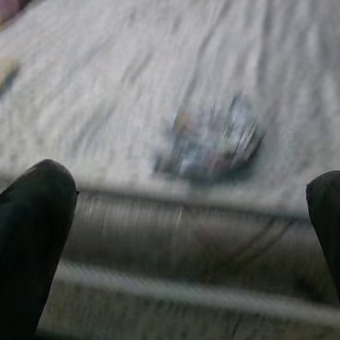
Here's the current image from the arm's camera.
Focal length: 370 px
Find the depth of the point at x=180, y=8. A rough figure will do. 45 cm
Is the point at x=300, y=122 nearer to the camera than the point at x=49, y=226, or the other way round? the point at x=49, y=226
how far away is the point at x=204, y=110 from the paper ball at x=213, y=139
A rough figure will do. 4 cm
